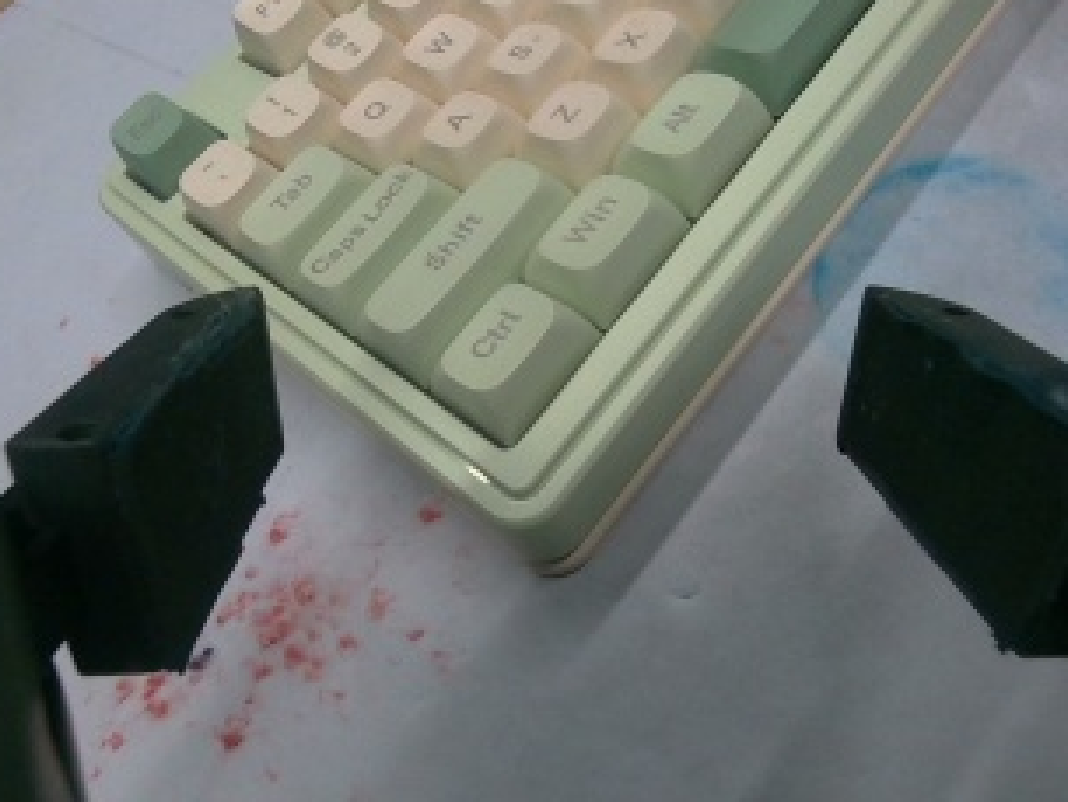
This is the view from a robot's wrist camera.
Suppose the gripper picks items starting from the bottom of the frame and working up. Which of the Ctrl key near (509, 362) or the green space bar does it pick second?
Answer:
The green space bar
If a crop mistakenly cut the green space bar out of the photo, which half was kept, left or right?
Answer:
Left
Moving the center of a region of interest from the green space bar over to the Ctrl key near (509, 362), is the horizontal move to the right or left?
Answer:
Left
